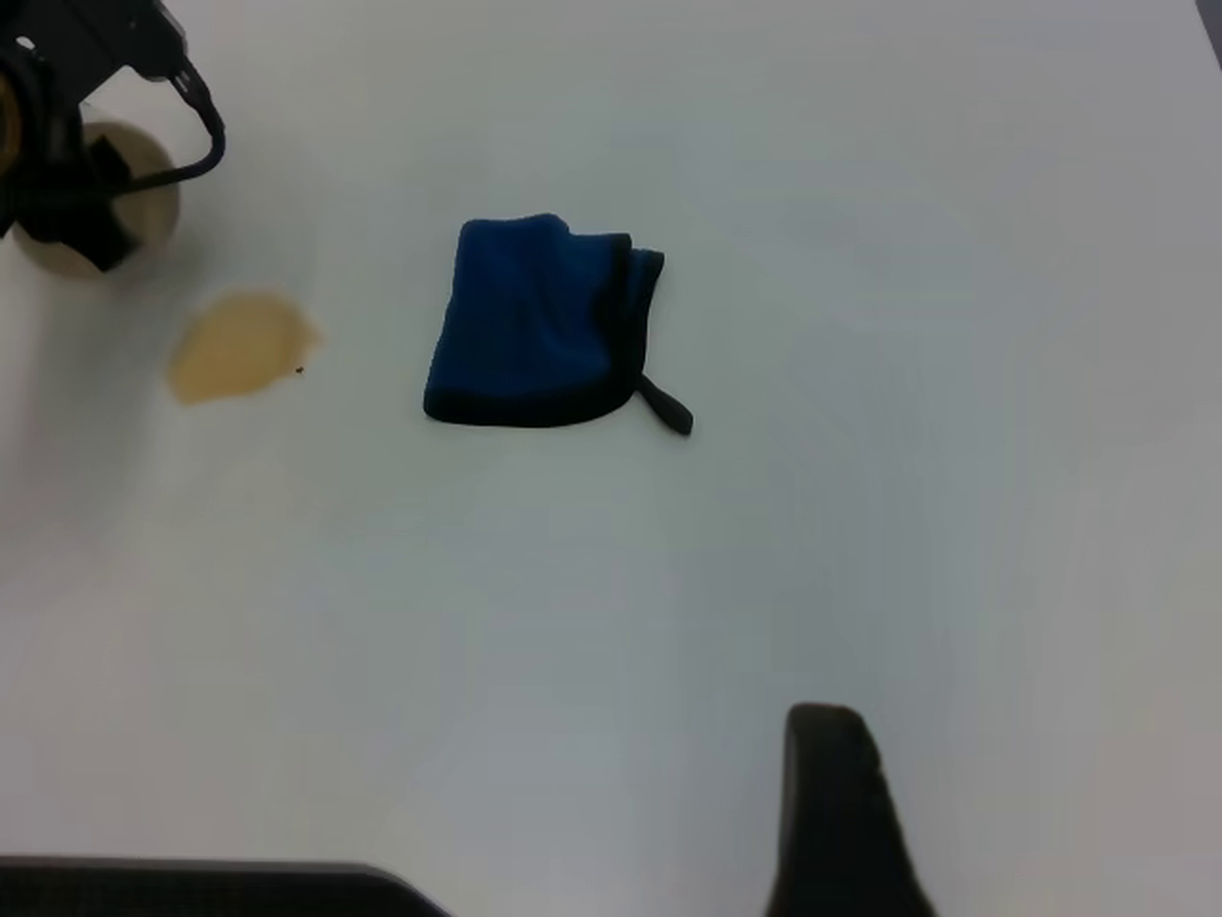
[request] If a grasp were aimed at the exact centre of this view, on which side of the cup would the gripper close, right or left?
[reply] right
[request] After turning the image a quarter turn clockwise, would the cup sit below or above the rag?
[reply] above
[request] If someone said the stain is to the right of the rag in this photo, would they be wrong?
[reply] yes
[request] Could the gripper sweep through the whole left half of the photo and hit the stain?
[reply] yes
